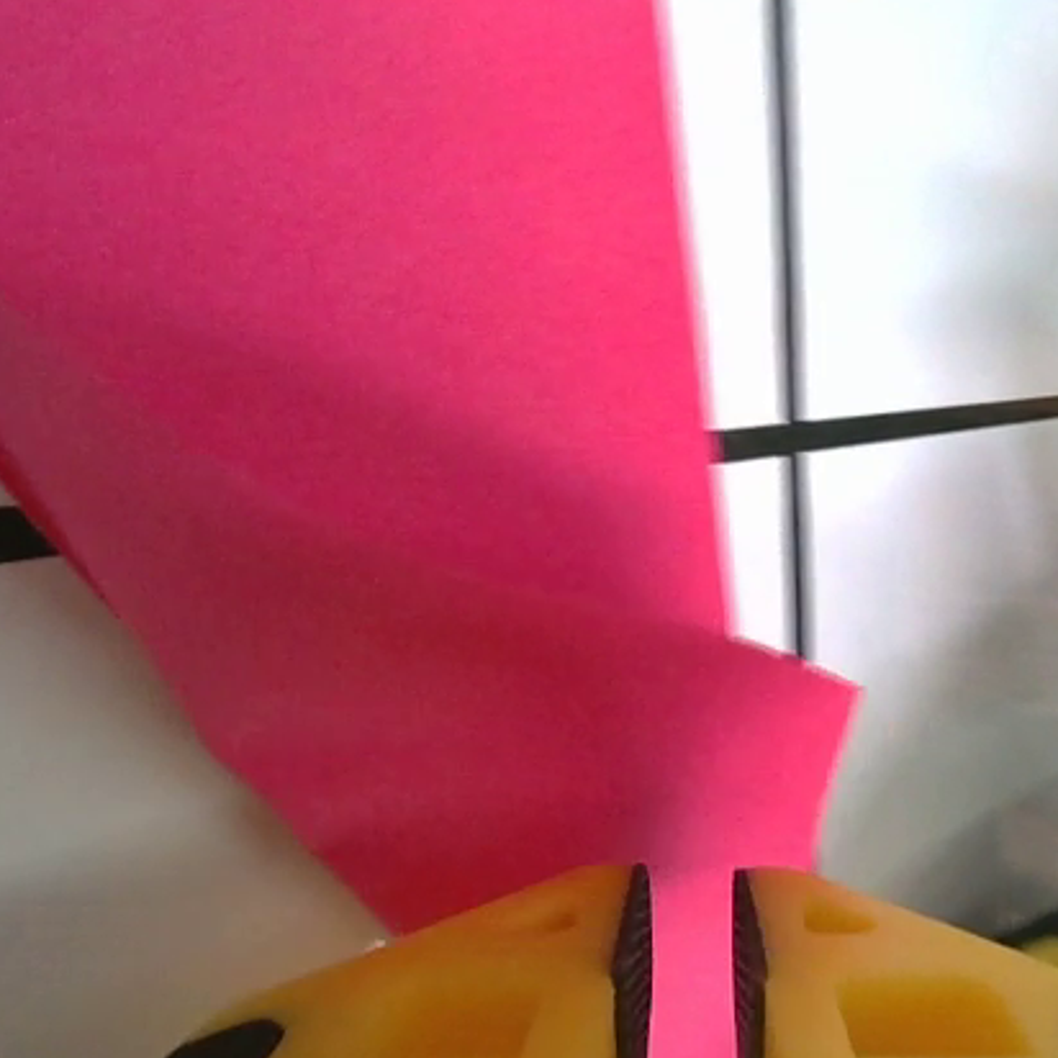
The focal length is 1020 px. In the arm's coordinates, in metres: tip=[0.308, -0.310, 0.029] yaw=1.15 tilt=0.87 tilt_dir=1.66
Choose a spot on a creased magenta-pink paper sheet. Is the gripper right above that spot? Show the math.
Creased magenta-pink paper sheet: pixel (276, 247)
Where the gripper would land: (558, 854)
Offset right in the image ~ -0.030 m
Offset up in the image ~ 0.059 m
Image right, in the arm's axes = (cos(yaw), sin(yaw)) = (cos(1.15), sin(1.15)) = (0.408, 0.913)
Image up, in the arm's axes = (-sin(yaw), cos(yaw)) = (-0.913, 0.408)
Move = offset right * image right + offset up * image up = -0.030 * (0.408, 0.913) + 0.059 * (-0.913, 0.408) = (-0.066, -0.003) m
Goal = tip + move = (0.308, -0.310) + (-0.066, -0.003) = (0.242, -0.313) m
Distance to move = sqrt((-0.066)**2 + (-0.003)**2) = 0.066 m
Lined up (within 0.02 m)? 0.066 >= 0.02, so no
